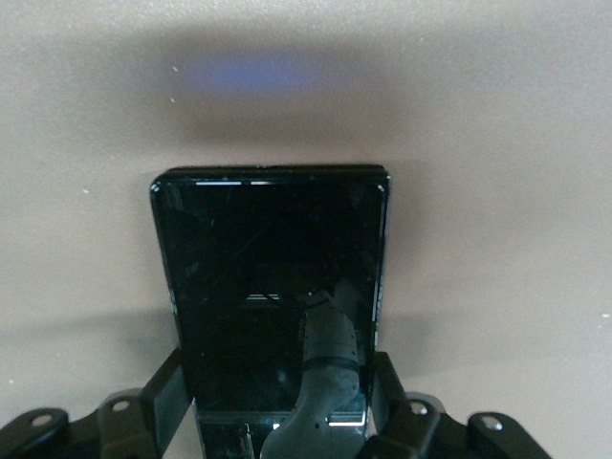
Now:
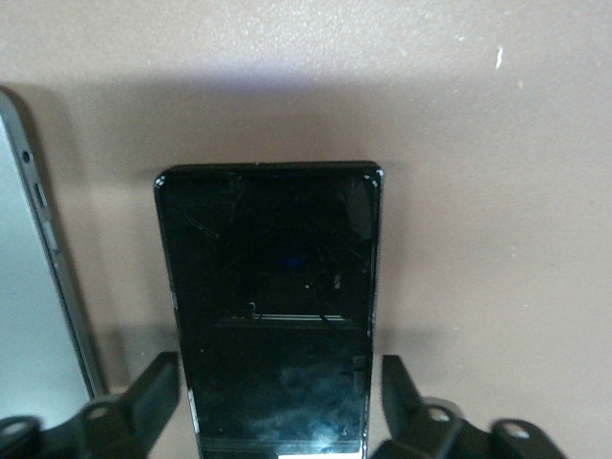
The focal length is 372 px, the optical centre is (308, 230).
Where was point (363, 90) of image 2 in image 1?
out of view
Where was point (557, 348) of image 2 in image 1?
out of view
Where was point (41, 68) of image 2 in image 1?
out of view
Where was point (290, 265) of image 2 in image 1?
moved
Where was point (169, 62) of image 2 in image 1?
out of view
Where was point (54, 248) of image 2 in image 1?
out of view
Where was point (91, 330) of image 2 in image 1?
out of view
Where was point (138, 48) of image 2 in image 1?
out of view
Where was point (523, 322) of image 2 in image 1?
out of view
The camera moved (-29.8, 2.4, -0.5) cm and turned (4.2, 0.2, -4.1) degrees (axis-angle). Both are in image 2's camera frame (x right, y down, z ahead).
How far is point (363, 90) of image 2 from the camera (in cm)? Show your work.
In image 1: out of view, so can't triangulate
Depth ≈ 11.3 cm
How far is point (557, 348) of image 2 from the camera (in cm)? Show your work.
In image 1: out of view, so can't triangulate
Depth ≈ 15.2 cm
